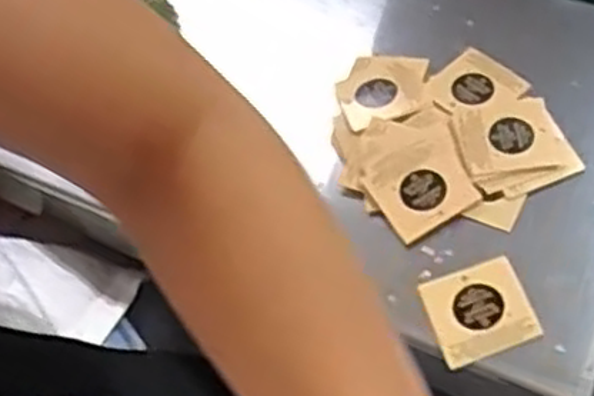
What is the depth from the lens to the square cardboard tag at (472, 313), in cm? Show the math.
Edge pixels: (431, 329), (526, 292)
Real size across the view ≈ 4.5 cm
Size in the image = √((526 − 431)² + (329 − 292)²) = 102 px
Focal length ≈ 900 px
Depth = focal length × real size ÷ size in the image = 900 × 4.5 ÷ 102 = 39.7 cm
